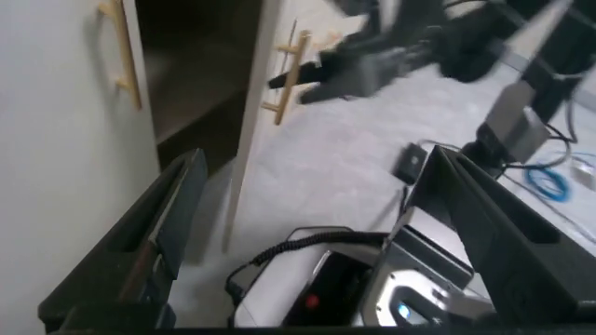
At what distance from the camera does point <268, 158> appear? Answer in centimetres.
107 cm

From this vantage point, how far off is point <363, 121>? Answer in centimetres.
132 cm

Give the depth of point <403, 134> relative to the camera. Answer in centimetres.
135 cm

